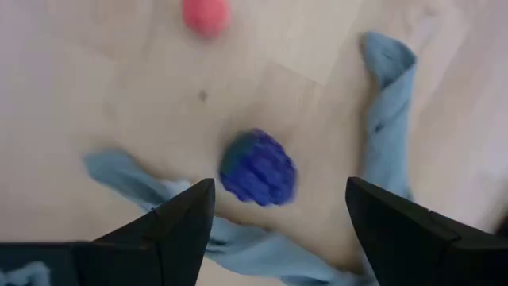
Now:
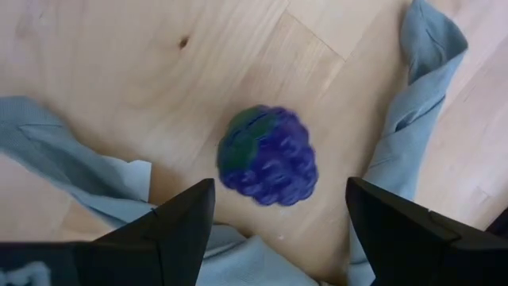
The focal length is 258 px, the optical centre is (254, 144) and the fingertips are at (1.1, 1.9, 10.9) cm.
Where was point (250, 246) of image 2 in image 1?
[271, 239]
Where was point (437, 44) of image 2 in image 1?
[395, 61]
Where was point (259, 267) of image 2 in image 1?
[282, 257]
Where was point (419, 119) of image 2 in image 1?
[391, 121]
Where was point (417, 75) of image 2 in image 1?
[383, 86]
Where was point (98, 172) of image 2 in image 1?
[156, 191]
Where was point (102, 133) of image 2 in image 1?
[157, 164]
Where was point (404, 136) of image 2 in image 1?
[381, 136]
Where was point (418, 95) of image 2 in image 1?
[386, 102]
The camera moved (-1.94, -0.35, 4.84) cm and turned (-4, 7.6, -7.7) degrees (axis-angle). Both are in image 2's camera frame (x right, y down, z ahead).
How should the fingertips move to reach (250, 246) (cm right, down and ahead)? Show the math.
In image 1: (271, 239)
Lens distortion: small
Corrected for the turn = (271, 239) rotated by (4, -7.6, 7.7) degrees = (225, 218)
Parallax in y = 218 - 246 = -28 px
Pixels from centre = 218 - 144 = 74 px
Depth = (focal length · move down - pixels from centre · move ahead) / parallax = (258 · (-0.35) - 74 · 4.84) / (-28) = (-90.3 - 358.16) / (-28) = -448.46 / (-28) = 16.0 cm
Right of the camera = (x - centre x) · depth / focal length = (250 - 254) · 16.0 / 258 = -0.2 cm
Down from the camera = (y - centre y) · depth / focal length = (246 - 144) · 16.0 / 258 = 6.3 cm
From the fingertips = (right, down, depth) - fingertips = (-0.2, 6.3, 16.0) - (1.1, 1.9, 10.9) = (-1.3, 4.4, 5.1) cm
Between the fingers? no
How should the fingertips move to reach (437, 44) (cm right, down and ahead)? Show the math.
In image 1: (395, 61)
Lens distortion: small
Corrected for the turn = (395, 61) rotated by (4, -7.6, 7.7) degrees = (366, 63)
Parallax in x = 366 - 437 = -71 px
Pixels from centre = 366 - 254 = 112 px
Depth = (focal length · move right - pixels from centre · move ahead) / parallax = (258 · (-1.94) - 112 · 4.84) / (-71) = (-500.52 - 542.08) / (-71) = -1042.6 / (-71) = 14.7 cm
Right of the camera ≈ 10.6 cm
Down from the camera ≈ -5.7 cm
From the fingertips = (right, down, depth) - fingertips = (10.6, -5.7, 14.7) - (1.1, 1.9, 10.9) = (9.5, -7.6, 3.8) cm
Between the fingers? no
